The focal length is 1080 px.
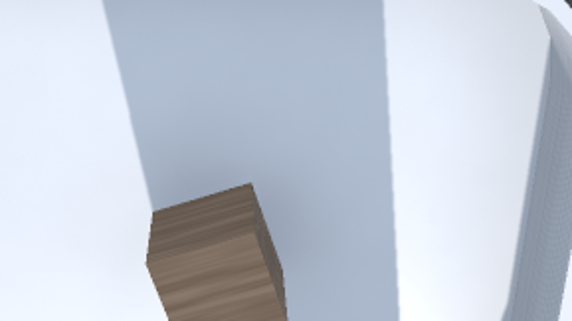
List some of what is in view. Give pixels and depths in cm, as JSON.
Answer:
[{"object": "tray", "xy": [129, 102], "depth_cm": 36.0}, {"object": "block", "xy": [216, 270], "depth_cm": 34.7}]

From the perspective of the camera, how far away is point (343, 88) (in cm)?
36.2

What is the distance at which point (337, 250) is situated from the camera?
38.8cm

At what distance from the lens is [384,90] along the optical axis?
363 millimetres

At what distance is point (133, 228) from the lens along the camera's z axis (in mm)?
380

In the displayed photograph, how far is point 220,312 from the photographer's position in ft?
1.159

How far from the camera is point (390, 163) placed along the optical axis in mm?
375

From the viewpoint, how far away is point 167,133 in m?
0.366

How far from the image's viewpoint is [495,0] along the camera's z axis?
35.3 centimetres
